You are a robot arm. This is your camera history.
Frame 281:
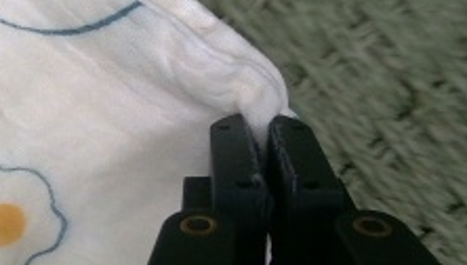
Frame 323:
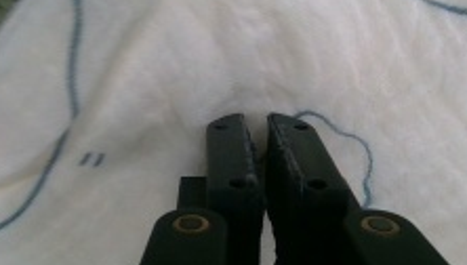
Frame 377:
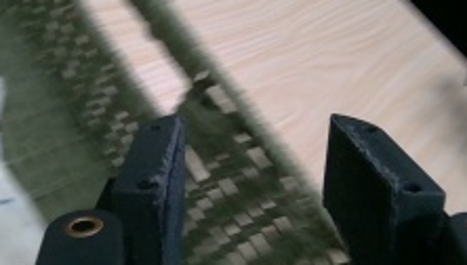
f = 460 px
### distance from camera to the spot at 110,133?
24.6 centimetres

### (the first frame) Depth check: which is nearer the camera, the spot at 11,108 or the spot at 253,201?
The spot at 253,201

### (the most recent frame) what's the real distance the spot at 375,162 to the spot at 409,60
49.1 centimetres

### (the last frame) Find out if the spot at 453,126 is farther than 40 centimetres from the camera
Yes

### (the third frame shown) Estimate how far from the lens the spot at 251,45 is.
39.6 centimetres

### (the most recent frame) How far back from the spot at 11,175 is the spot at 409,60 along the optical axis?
30.4 centimetres

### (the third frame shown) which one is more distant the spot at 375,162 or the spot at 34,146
The spot at 34,146

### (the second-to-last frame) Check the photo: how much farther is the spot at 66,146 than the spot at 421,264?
3.4 centimetres

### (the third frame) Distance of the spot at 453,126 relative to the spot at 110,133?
39.0 centimetres

